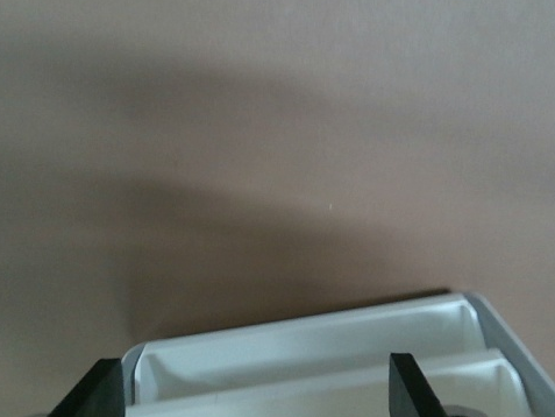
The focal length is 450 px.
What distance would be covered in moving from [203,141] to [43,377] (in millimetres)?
247

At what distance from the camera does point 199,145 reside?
1.020 ft

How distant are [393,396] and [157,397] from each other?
249 millimetres

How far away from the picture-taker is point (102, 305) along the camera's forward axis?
14.08 inches

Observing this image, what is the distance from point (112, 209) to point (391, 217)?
8.02 inches

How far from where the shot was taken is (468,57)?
0.291 meters

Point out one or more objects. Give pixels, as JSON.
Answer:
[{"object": "white drawer fronts", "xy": [319, 370]}]

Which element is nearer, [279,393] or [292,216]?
[279,393]

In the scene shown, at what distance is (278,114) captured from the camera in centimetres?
30.4

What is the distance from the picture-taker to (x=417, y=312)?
0.337m

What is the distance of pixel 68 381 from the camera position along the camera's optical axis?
1.260 feet

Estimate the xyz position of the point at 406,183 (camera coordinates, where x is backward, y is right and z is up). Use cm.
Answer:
(-32.3, 9.3, 1.8)

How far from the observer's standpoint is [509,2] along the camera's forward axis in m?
0.279

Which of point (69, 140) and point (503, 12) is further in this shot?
point (69, 140)

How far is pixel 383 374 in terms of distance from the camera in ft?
0.917

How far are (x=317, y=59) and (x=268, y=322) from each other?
204 mm

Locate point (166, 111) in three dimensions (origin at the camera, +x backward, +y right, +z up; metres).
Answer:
(-0.302, -0.074, 0.065)
